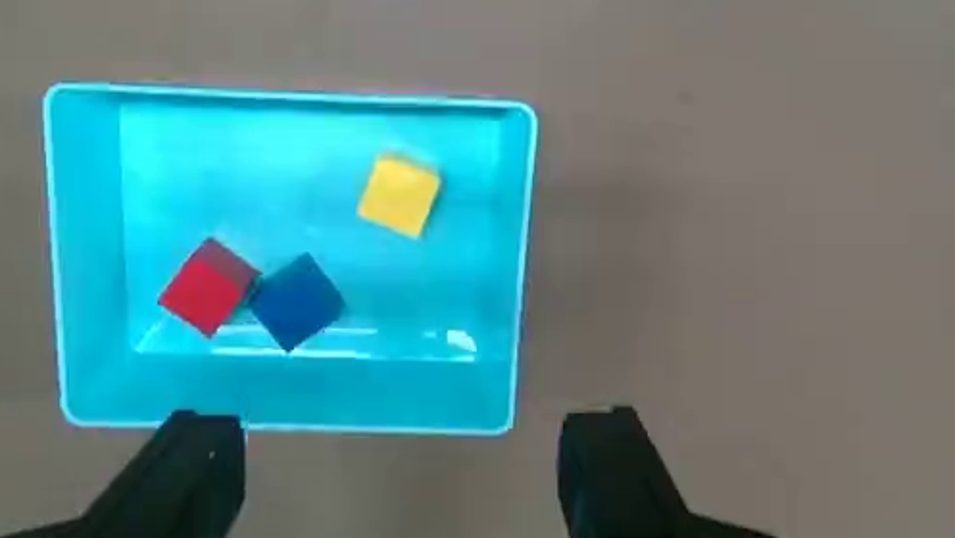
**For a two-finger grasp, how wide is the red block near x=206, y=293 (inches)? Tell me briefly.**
The red block near x=206, y=293 is approximately 1.9 in in width.

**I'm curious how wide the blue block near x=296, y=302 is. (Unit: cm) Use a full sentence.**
The true width of the blue block near x=296, y=302 is 6.1 cm.

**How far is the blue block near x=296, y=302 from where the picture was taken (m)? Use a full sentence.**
The distance from the camera to the blue block near x=296, y=302 is 0.568 m.

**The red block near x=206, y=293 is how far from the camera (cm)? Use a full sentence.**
The red block near x=206, y=293 has a depth from the camera of 55.3 cm.

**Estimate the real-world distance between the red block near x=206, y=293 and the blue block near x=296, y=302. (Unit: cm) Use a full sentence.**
The distance of the red block near x=206, y=293 from the blue block near x=296, y=302 is about 6.7 cm.

